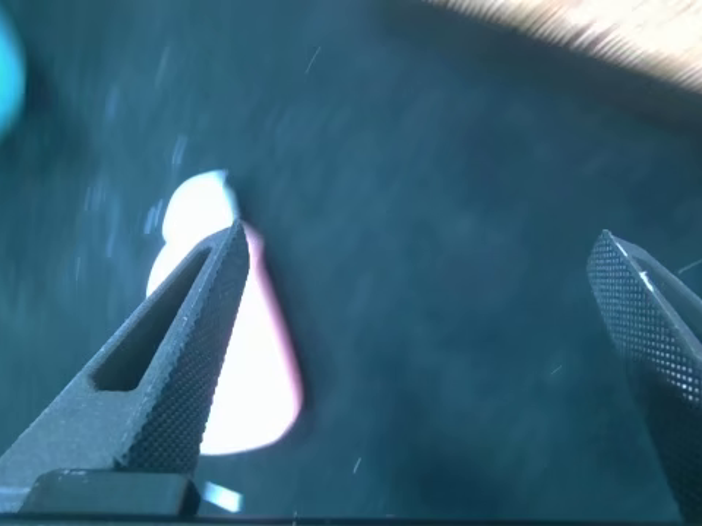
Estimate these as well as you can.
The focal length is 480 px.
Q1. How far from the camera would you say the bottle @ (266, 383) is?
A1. 21.2 cm.

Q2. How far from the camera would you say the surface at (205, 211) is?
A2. 20.9 cm.

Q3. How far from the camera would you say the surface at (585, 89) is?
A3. 19.4 cm.

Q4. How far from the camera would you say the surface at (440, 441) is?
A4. 22.9 cm.

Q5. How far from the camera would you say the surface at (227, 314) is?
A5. 11.4 cm.

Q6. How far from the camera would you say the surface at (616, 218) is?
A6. 20.0 cm.

